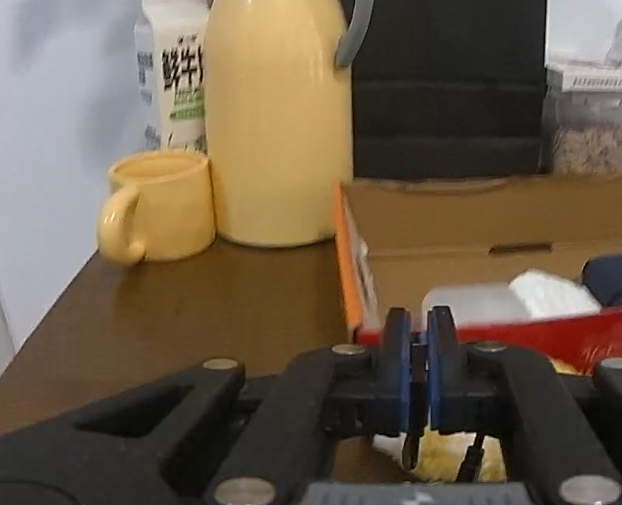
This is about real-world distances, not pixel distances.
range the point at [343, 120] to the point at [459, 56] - 17.9 centimeters
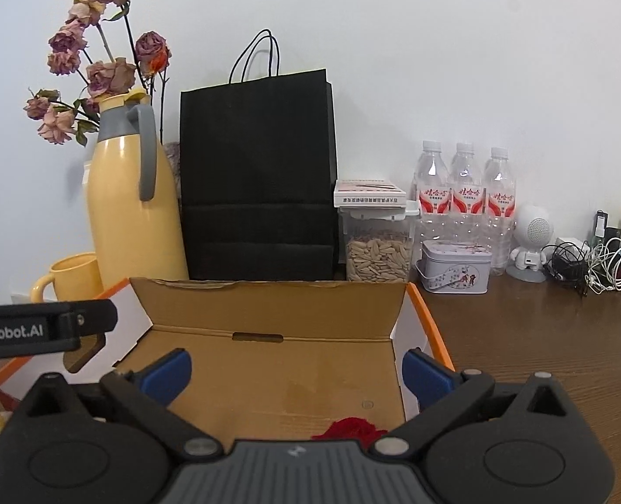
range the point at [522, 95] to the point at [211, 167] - 58.1 centimeters
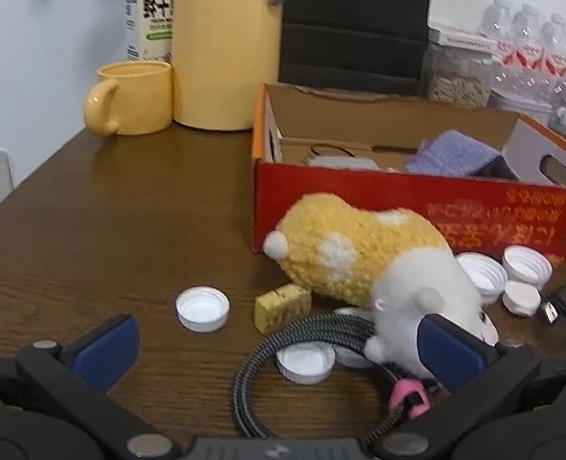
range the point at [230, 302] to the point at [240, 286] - 1.7 centimeters
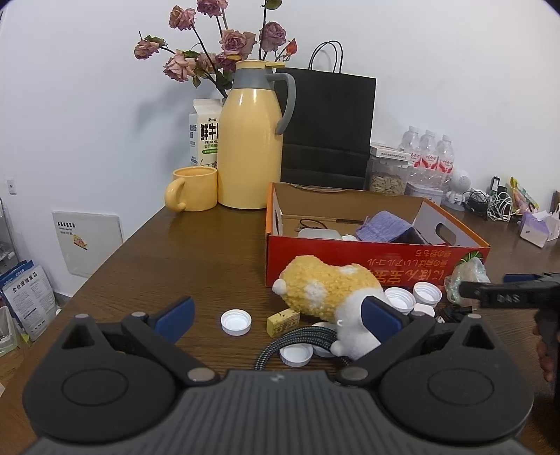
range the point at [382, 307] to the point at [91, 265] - 122.1 centimeters
